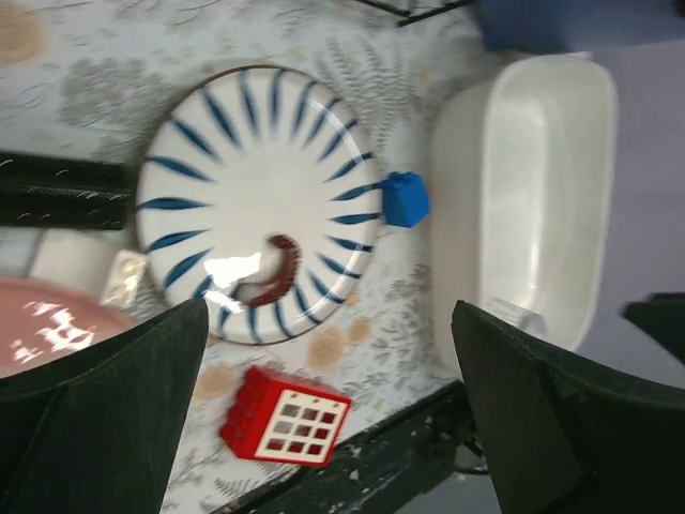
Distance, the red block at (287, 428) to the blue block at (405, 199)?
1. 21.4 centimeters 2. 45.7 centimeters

1.

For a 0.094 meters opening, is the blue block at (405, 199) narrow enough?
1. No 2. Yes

2.

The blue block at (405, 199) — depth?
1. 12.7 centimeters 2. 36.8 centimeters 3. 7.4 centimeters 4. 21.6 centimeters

2.

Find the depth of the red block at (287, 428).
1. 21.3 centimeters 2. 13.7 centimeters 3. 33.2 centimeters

3.

